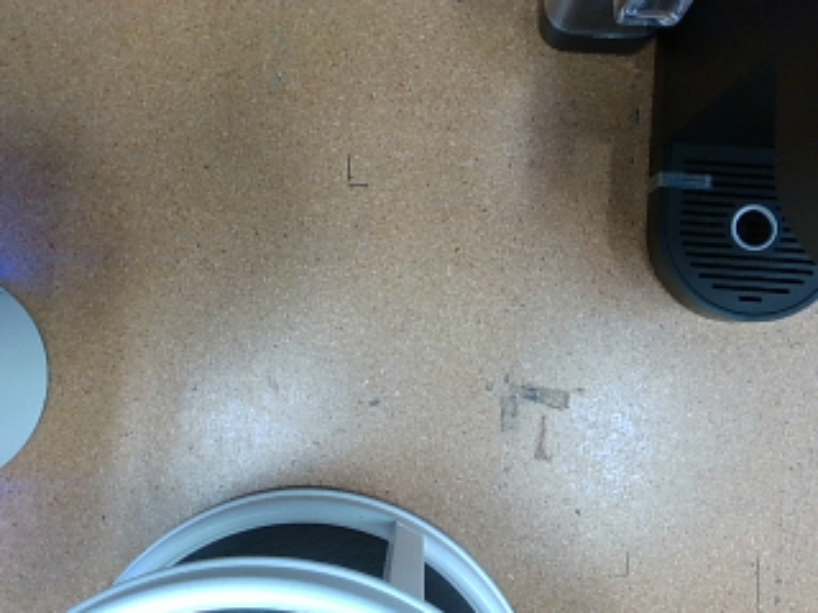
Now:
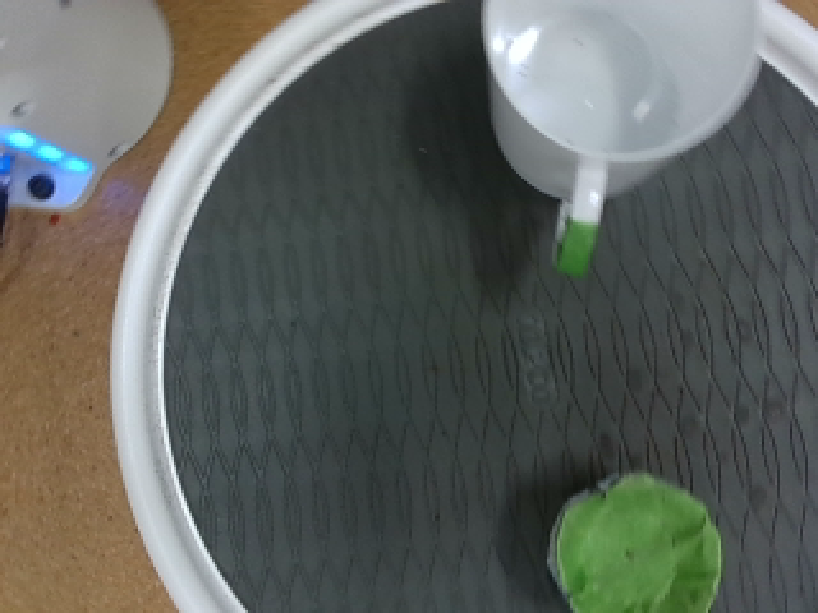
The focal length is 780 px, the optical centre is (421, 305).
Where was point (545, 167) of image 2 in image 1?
out of view
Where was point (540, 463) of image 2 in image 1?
out of view
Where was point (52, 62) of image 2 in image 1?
out of view
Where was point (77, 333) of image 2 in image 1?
out of view
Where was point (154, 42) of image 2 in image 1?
[24, 385]
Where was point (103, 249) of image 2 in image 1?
out of view
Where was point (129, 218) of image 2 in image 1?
out of view
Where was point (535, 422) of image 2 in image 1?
out of view
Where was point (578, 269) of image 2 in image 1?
out of view
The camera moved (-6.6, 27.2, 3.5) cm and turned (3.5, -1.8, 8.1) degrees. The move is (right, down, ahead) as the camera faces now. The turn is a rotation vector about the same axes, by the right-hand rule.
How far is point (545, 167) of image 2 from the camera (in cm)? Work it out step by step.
Same point in image 1: out of view, so can't triangulate
Depth ≈ 24.1 cm
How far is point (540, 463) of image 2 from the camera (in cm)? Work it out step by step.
Same point in image 1: out of view, so can't triangulate
Depth ≈ 27.8 cm
